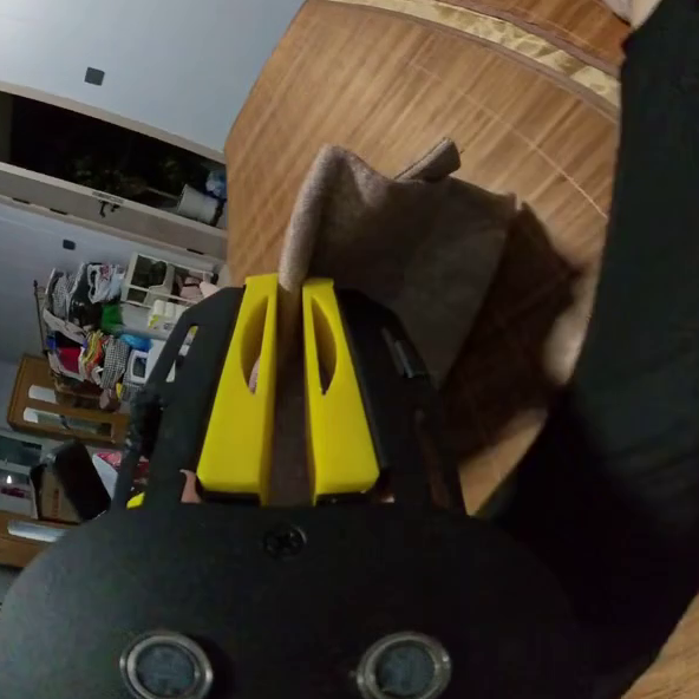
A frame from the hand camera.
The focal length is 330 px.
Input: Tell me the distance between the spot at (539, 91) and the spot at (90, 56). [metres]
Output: ~2.914 meters
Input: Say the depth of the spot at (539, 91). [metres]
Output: ~0.343 meters
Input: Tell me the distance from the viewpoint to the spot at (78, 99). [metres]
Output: ~1.508 meters
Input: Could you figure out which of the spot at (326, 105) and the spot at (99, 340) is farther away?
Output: the spot at (99, 340)
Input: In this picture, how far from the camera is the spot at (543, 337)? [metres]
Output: ~0.362 meters
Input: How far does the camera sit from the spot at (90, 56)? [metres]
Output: ~1.250 meters
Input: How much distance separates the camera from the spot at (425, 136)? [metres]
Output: ~0.506 meters
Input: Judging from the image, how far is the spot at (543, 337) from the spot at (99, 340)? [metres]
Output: ~3.897 meters
